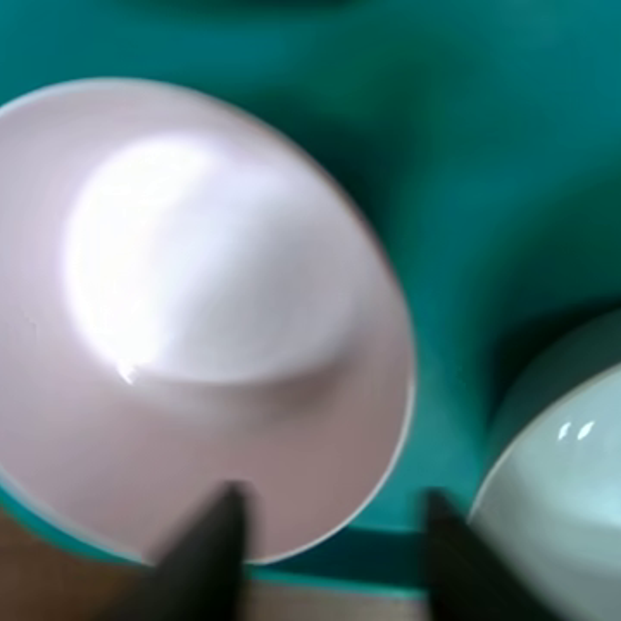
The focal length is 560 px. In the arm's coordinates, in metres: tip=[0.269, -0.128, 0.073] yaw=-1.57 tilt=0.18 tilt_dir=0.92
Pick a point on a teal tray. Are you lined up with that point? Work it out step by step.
Teal tray: pixel (485, 111)
Going straight down, the gripper lands at: (364, 363)
Offset right in the picture ≈ 0.027 m
Offset up in the picture ≈ 0.064 m
Picture right, in the arm's axes = (cos(yaw), sin(yaw)) = (cos(-1.57), sin(-1.57)) = (0.001, -1.000)
Picture up, in the arm's axes = (-sin(yaw), cos(yaw)) = (1.000, 0.001)
Move = offset right × picture right + offset up × picture up = 0.027 × (0.001, -1.000) + 0.064 × (1.000, 0.001) = (0.064, -0.027) m
Target = tip + move = (0.269, -0.128) + (0.064, -0.027) = (0.333, -0.155) m
Length of the move = √(0.064² + (-0.027)²) = 0.069 m
Lined up (within 0.02 m)? 0.069 ≥ 0.02, so no
